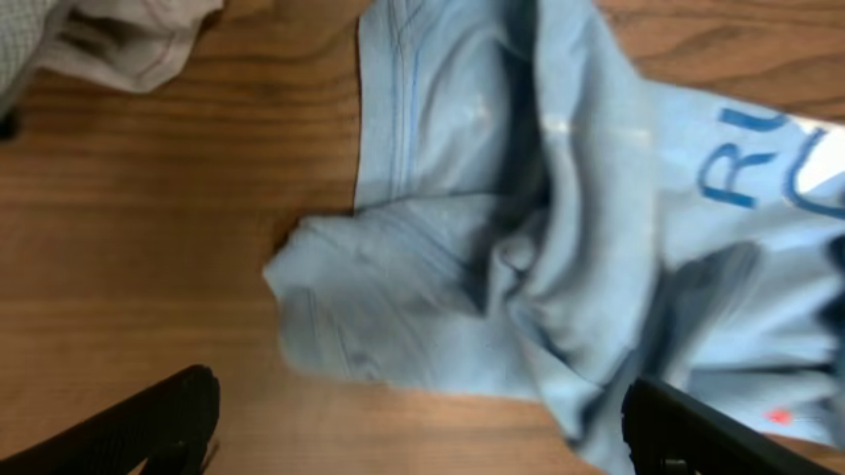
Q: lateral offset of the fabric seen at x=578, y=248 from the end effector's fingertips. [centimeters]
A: Right: 5 centimeters
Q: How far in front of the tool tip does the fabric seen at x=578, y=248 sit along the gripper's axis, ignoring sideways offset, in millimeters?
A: 50 millimeters
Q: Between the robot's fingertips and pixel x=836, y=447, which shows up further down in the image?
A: Pixel x=836, y=447
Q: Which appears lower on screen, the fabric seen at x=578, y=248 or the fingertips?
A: The fingertips
